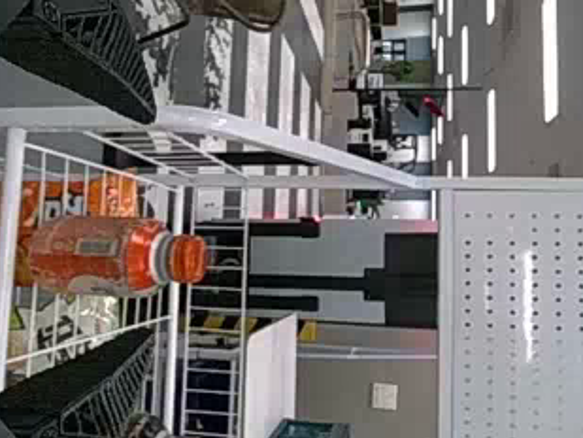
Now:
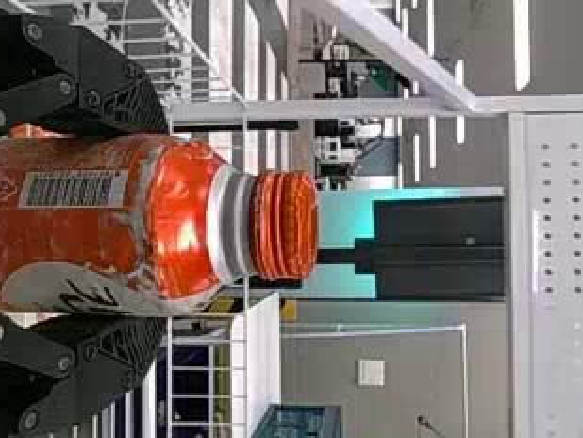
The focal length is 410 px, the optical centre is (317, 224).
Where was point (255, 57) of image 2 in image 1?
[290, 88]
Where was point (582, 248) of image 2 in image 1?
[493, 293]
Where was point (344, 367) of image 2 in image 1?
[360, 389]
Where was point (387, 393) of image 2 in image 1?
[399, 417]
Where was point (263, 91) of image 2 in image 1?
[296, 120]
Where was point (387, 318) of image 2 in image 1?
[402, 343]
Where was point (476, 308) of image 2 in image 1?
hidden
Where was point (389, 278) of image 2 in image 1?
[397, 306]
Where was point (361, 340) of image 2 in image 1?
[375, 364]
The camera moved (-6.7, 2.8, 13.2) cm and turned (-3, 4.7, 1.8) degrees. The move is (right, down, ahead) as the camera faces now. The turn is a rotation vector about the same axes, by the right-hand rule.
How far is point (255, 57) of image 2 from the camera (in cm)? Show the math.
Match in image 1: (290, 88)
Lens distortion: small
Corrected for the turn = (290, 88) rotated by (3, -4.7, -1.8) degrees = (250, 64)
Parallax in y = 64 − 57 = 7 px, too small to triangulate
Depth by eye ≈ 415.5 cm
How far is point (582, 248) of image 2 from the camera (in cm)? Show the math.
Match in image 1: (493, 293)
Lens distortion: small
Corrected for the turn = (493, 293) rotated by (3, -4.7, -1.8) degrees = (455, 264)
Parallax in x = 455 − 582 = -127 px
Pixels from centre = 455 − 317 = 138 px
Depth = (focal length × move right − pixels from centre × move ahead) ÷ parallax = (410 × (-6.7) − 138 × 13.2) ÷ (-127) = (-2747 − 1821.6) ÷ (-127) = -4568.6 ÷ (-127) = 36.0 cm
